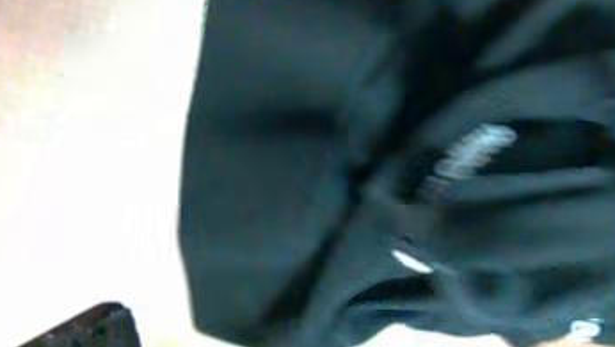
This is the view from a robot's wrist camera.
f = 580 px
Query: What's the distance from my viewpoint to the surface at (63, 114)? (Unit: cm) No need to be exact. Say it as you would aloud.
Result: twenty-six centimetres
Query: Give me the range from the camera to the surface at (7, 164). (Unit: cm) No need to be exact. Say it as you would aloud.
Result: twenty-seven centimetres
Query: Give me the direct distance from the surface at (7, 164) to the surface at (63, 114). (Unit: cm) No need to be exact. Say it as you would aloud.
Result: four centimetres
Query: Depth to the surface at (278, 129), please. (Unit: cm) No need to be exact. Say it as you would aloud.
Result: twenty-five centimetres
